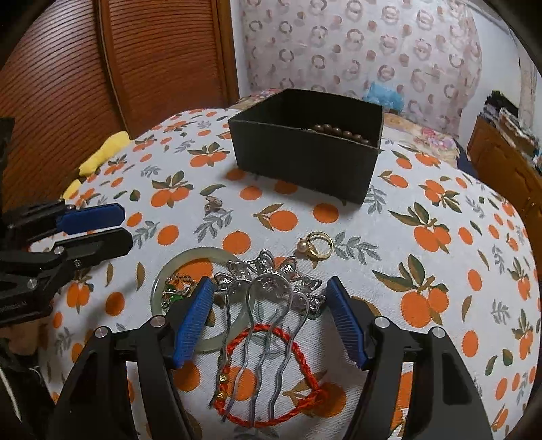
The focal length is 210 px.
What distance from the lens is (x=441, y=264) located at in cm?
12.3

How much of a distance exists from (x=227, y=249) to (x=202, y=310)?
2.30 inches

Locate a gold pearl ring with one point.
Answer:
[317, 244]

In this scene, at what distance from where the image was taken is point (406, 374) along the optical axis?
8.1 centimetres

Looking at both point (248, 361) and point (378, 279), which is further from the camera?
point (378, 279)

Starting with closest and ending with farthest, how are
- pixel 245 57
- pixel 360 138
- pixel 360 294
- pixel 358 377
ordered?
pixel 358 377 < pixel 360 294 < pixel 360 138 < pixel 245 57

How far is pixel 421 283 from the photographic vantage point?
117mm

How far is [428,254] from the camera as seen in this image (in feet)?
0.43

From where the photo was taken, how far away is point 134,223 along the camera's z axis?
17.3 centimetres

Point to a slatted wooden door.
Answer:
(152,61)

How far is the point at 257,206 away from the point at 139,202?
0.13 m

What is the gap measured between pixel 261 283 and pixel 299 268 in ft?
0.10

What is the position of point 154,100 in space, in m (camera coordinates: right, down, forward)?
(-0.530, -0.588, 0.718)

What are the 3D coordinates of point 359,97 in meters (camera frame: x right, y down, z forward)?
(0.844, -1.231, 1.546)

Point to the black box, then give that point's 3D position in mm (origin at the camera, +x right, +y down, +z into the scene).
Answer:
(305, 162), at (29, -53, 162)

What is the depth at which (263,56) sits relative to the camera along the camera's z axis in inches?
62.22

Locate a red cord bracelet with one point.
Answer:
(305, 366)

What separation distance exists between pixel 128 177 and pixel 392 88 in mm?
2076

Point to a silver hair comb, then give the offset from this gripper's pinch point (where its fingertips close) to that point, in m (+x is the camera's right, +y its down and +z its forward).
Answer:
[268, 288], offset (-0.002, 0.000, -0.007)

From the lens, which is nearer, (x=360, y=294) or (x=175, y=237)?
(x=360, y=294)

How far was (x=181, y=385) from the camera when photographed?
8.8cm

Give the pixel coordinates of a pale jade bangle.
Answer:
[188,257]

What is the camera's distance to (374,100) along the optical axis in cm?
143.6
